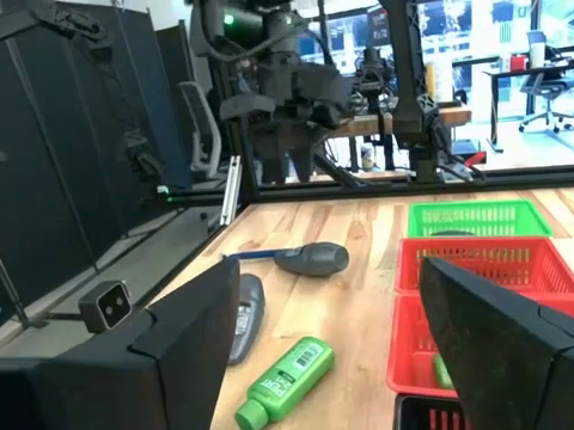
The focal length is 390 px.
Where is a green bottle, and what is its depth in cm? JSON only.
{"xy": [278, 389], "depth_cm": 30.6}
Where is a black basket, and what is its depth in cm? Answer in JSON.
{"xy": [421, 412], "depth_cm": 24.3}
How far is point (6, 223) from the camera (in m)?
2.172
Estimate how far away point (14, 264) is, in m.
2.204
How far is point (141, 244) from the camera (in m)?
3.017
